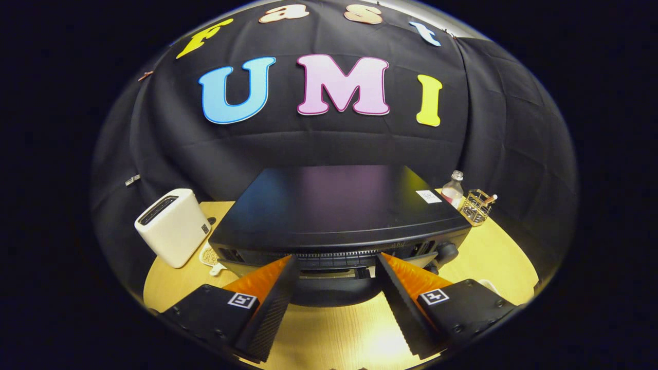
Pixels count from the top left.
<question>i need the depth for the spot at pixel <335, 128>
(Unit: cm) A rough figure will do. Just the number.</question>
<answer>59</answer>
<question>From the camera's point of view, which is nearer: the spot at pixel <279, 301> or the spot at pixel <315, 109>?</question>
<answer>spot at pixel <279, 301></answer>
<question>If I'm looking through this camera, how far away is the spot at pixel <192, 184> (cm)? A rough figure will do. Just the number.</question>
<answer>55</answer>
